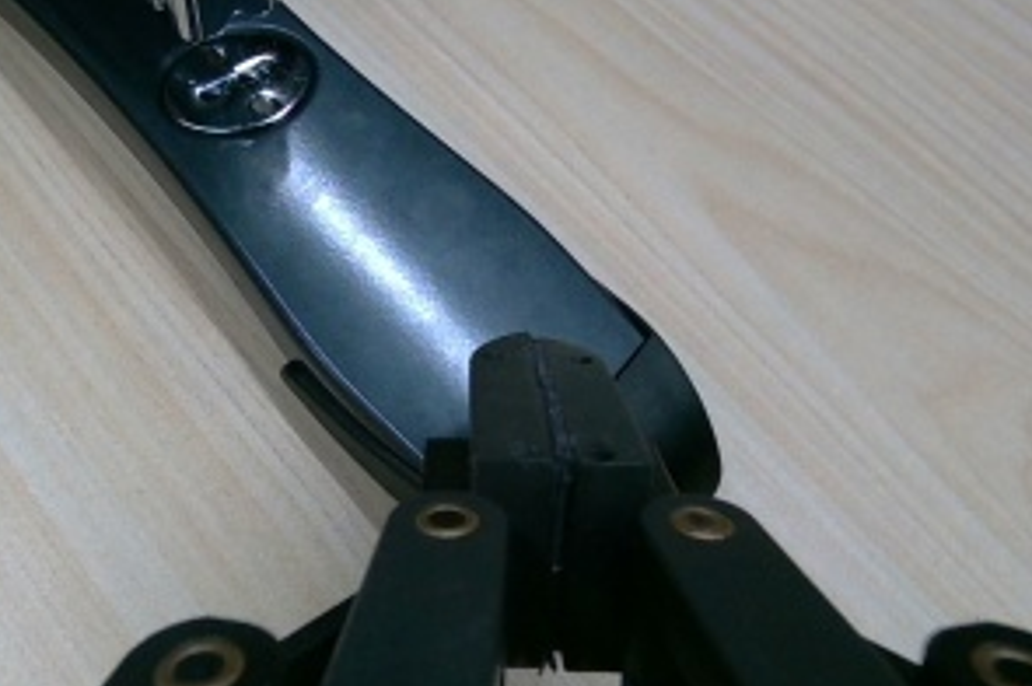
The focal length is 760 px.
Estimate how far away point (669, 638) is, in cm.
6.2
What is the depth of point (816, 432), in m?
0.140
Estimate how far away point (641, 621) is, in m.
0.071
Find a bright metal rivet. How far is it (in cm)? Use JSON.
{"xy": [236, 82], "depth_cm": 13.3}
